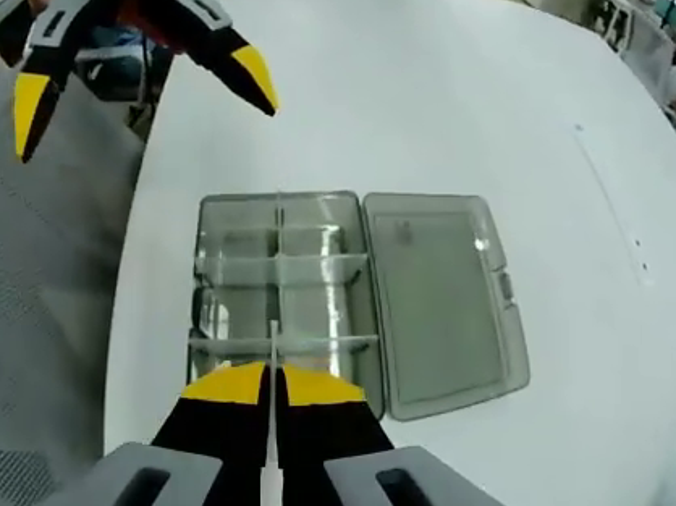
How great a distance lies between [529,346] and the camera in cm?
25.8

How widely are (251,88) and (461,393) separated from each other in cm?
24.3

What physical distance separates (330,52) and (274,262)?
0.330m

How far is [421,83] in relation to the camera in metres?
0.390

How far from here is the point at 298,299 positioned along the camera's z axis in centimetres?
25.3

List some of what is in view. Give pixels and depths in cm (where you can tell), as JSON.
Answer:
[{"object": "box", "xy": [199, 288], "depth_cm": 20.7}, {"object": "divider", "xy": [272, 343]}]

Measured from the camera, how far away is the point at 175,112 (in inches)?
12.75

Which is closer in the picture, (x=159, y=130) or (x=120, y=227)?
(x=120, y=227)

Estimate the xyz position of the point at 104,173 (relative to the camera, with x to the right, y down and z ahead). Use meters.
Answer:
(-0.214, -0.070, 0.257)

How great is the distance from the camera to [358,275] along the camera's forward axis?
0.807 ft

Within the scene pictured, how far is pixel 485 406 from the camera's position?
0.767 ft

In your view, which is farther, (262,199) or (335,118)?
(335,118)

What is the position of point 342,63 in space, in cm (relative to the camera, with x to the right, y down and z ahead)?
(1.3, -23.9, 39.0)

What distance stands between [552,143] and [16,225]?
586mm

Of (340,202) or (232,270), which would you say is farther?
(340,202)

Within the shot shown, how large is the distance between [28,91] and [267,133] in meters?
0.238

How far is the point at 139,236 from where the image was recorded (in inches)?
10.07

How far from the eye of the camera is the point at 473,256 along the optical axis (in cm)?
26.1
